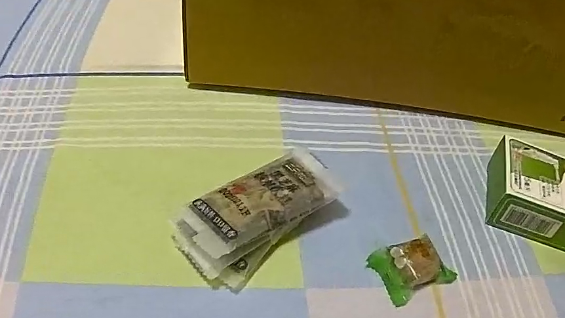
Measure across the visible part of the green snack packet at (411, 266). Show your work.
Real span ≈ 3.3 cm
Endpoints: (382, 281), (438, 254)
Span in the image = √((438 - 382)² + (281 - 254)²) = 62 px
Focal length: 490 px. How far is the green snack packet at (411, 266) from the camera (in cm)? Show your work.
Distance = focal length · real span / span in the image = 490 · 3.3 / 62 = 26.1 cm
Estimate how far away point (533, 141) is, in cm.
35.1
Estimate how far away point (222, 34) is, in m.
0.292
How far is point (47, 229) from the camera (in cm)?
24.7
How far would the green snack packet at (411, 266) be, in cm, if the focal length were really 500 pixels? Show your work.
Distance = focal length · real span / span in the image = 500 · 3.3 / 62 = 26.6 cm
